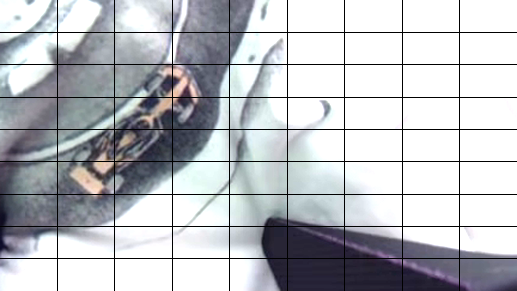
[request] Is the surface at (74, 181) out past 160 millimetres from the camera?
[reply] No.
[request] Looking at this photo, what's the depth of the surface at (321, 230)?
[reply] Roughly 92 millimetres.
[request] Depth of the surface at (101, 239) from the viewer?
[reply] Roughly 95 millimetres.
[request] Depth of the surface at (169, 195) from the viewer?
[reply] Roughly 100 millimetres.
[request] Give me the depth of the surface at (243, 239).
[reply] Roughly 110 millimetres.
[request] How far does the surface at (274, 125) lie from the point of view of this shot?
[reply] Roughly 103 millimetres.
